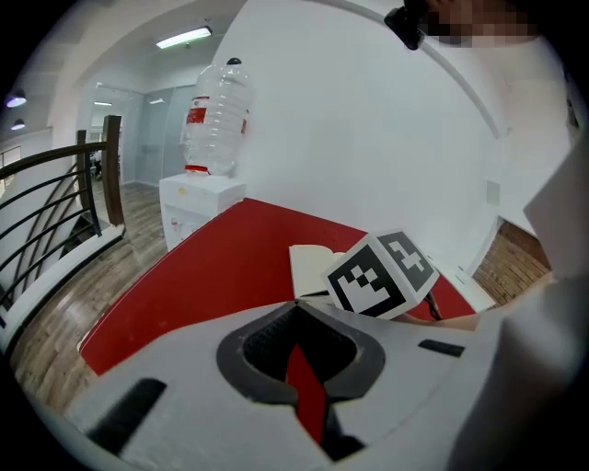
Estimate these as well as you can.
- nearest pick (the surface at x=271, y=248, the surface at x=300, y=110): the surface at x=271, y=248
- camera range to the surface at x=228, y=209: 53.5 centimetres
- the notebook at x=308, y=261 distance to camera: 37.1 centimetres
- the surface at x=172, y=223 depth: 48.1 centimetres
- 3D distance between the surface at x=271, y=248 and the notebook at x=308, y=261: 10.9 centimetres
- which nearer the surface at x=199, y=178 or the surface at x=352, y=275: the surface at x=352, y=275
